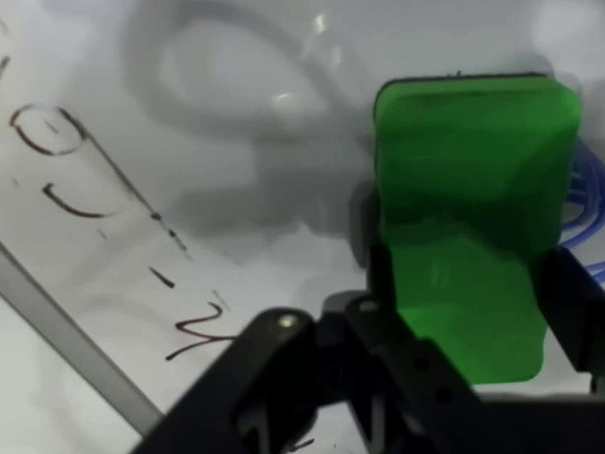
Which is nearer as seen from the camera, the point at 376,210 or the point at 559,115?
the point at 559,115

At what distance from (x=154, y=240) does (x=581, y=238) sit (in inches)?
5.63

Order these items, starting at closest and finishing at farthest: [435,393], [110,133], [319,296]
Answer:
1. [435,393]
2. [110,133]
3. [319,296]

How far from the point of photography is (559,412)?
88 millimetres

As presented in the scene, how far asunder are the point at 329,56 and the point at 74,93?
7.3 cm

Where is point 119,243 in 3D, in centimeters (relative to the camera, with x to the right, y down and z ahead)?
(-5.9, 0.5, 18.2)

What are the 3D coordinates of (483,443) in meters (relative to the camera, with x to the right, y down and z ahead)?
(0.026, 0.031, 0.072)

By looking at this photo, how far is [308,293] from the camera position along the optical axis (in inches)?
7.37

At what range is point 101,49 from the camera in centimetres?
15.3

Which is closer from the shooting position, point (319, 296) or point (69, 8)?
point (69, 8)

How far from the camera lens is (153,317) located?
19.5 cm

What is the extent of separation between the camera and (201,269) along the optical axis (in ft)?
0.606

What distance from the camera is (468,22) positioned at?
141 millimetres

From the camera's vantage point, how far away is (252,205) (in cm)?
17.2

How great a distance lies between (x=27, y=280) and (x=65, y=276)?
1.3 cm

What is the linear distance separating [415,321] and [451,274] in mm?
20

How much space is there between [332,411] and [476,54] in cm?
14.6

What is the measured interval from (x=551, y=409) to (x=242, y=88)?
0.379ft

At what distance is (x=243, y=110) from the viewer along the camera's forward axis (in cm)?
15.8

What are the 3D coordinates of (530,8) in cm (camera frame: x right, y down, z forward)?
(6.3, -6.0, 13.8)

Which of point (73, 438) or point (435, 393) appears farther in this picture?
point (73, 438)

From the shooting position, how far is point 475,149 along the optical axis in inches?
5.69

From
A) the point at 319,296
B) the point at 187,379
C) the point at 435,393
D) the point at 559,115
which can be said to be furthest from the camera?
the point at 187,379
